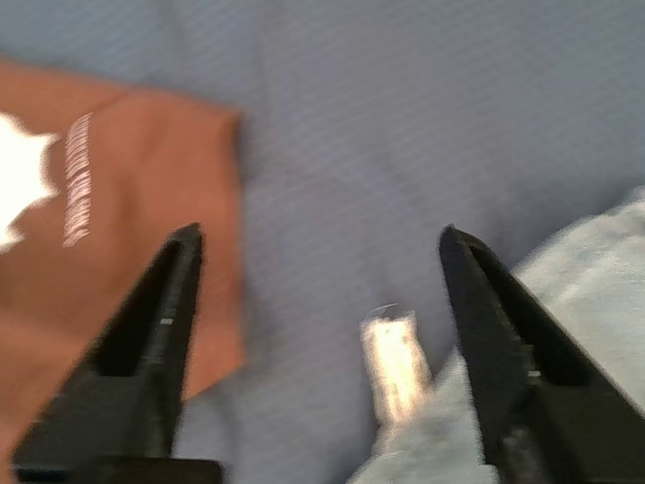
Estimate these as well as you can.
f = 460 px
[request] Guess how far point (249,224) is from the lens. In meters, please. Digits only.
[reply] 0.234
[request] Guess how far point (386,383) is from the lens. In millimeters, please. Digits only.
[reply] 224
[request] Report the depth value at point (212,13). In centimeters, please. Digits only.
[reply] 25.2
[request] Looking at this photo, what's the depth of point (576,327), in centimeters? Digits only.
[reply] 21.8
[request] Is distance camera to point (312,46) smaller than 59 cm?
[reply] yes
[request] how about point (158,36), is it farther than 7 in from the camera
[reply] yes
